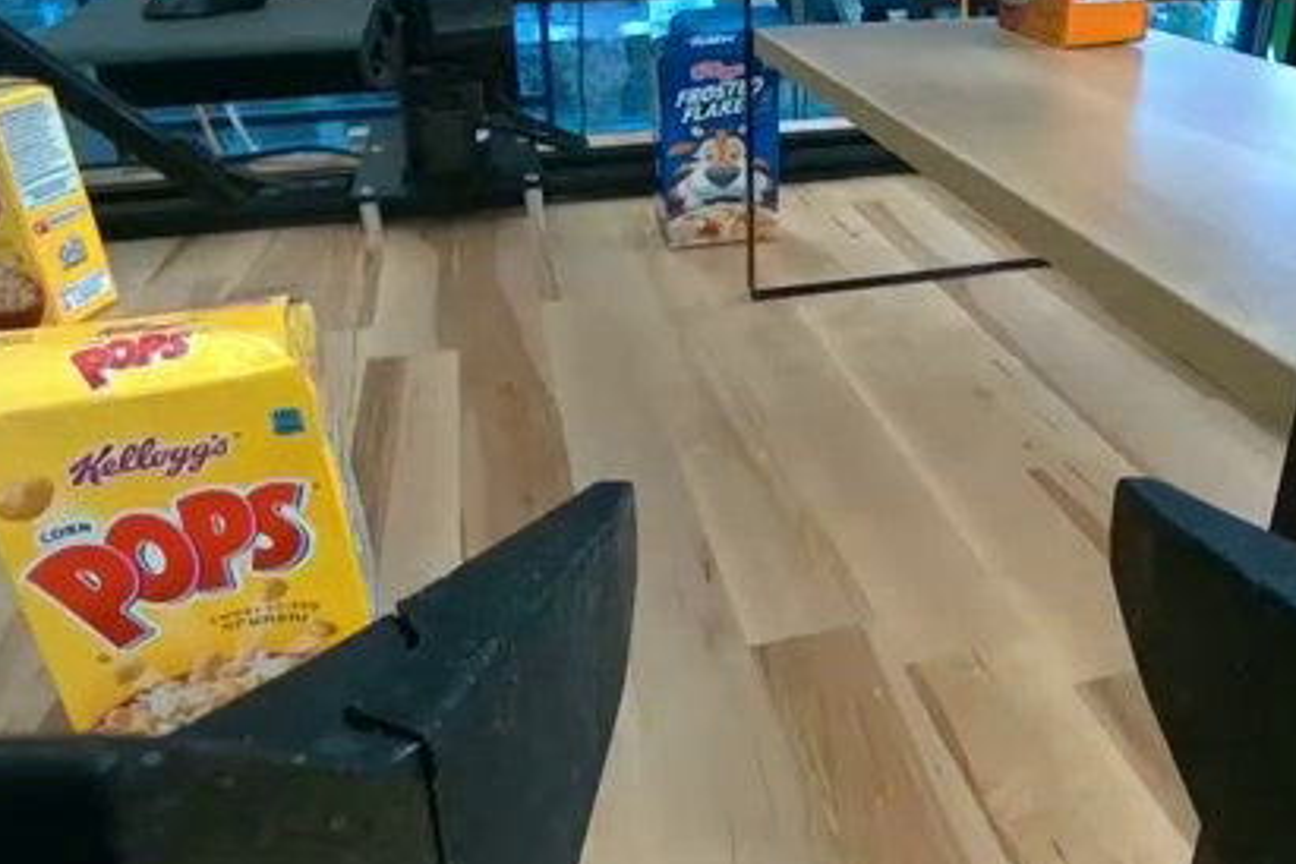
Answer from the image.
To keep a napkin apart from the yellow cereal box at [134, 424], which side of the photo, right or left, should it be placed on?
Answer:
right
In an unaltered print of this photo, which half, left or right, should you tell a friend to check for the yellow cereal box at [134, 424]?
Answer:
left
